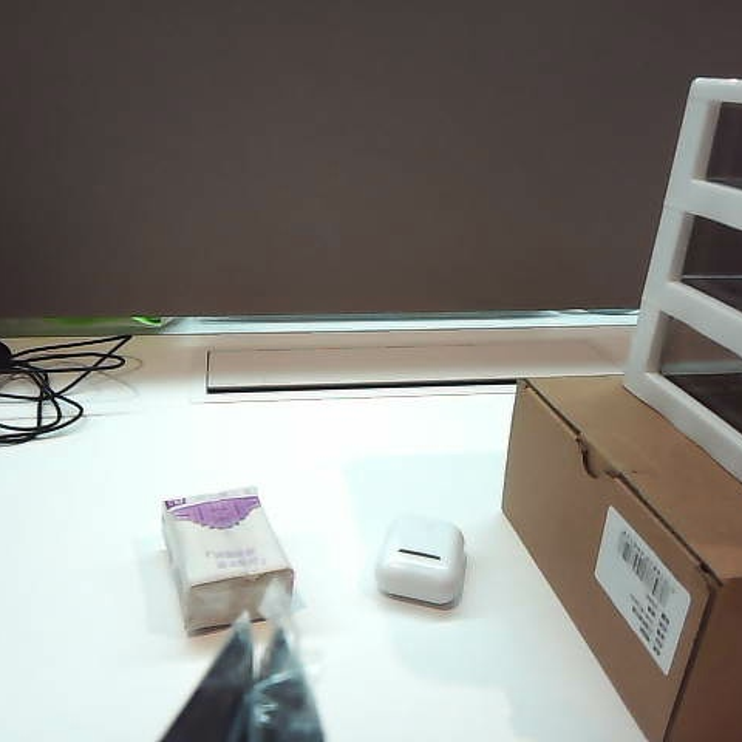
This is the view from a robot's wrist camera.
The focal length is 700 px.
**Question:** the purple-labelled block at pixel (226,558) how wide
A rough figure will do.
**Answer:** around 5 cm

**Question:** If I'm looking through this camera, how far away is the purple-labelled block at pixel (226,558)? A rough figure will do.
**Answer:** around 34 cm

